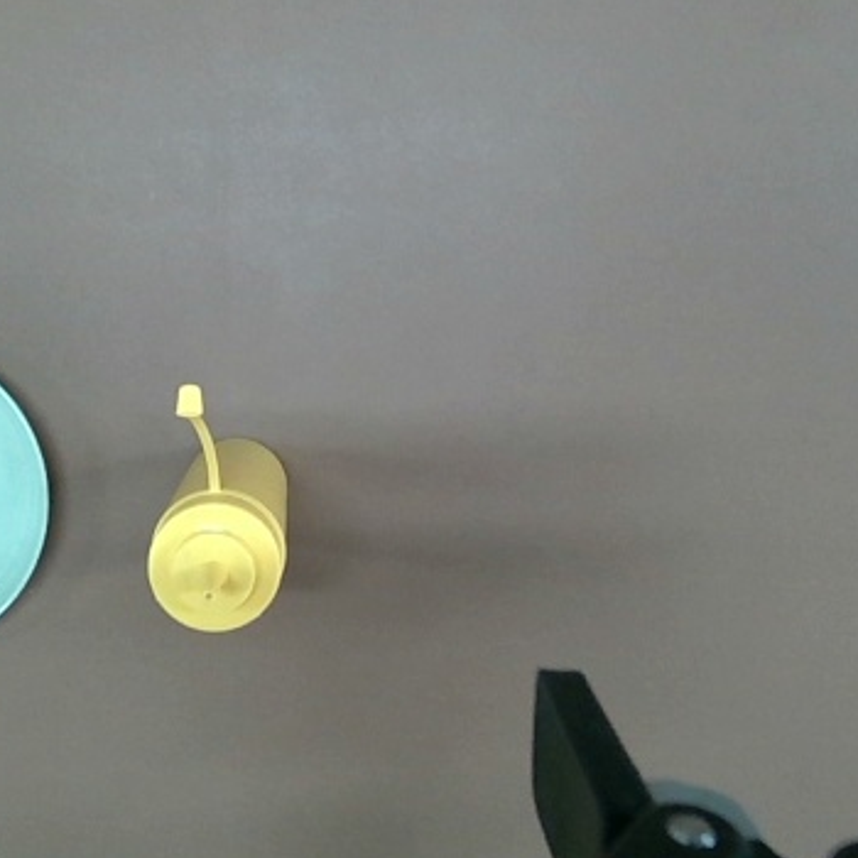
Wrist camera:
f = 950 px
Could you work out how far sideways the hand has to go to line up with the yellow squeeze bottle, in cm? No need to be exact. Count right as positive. -4
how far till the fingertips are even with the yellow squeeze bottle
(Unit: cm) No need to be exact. 26
